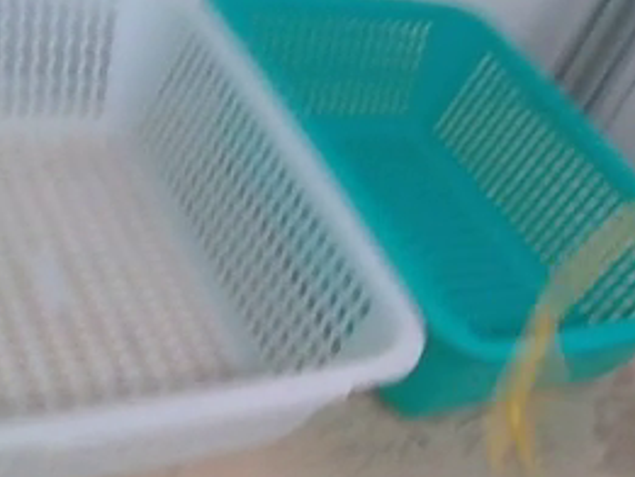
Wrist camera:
| the surface at <105, 339> distance from viewpoint (centimeters) | 52.6 |
| the surface at <261, 191> compared to the surface at <465, 227>, nearer | surface at <261, 191> |
| distance from camera to the surface at <52, 285> (centimeters) | 54.2 |
| less depth (the surface at <15, 15> vs the surface at <621, 45>) | surface at <15, 15> |
| the surface at <295, 400> camera range (centimeters) | 40.5 |
| estimated 3D distance, the surface at <465, 227> to the surface at <621, 45> (centimeters) | 32.8 |
